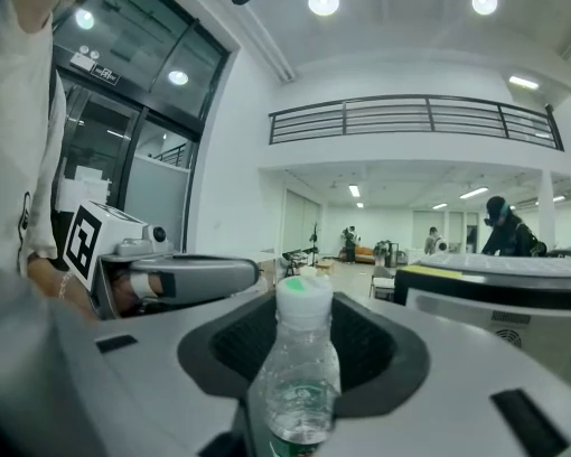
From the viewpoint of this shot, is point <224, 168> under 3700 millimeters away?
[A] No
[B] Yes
B
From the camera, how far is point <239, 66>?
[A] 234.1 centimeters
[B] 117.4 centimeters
A
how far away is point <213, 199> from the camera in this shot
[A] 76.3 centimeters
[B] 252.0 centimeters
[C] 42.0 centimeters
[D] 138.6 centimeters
B
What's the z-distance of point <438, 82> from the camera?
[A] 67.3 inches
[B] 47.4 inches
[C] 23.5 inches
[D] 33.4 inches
A
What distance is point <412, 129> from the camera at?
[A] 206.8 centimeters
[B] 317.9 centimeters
A
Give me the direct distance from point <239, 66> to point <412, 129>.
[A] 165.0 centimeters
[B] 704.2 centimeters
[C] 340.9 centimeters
C
